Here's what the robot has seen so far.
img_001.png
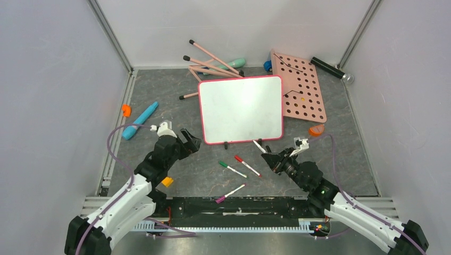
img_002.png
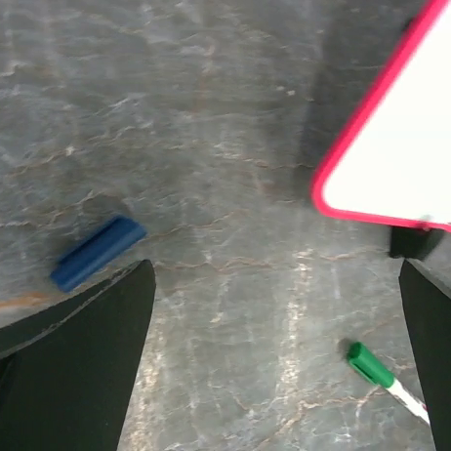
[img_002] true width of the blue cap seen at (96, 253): 0.5 inches.
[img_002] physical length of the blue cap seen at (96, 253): 1.6 inches.
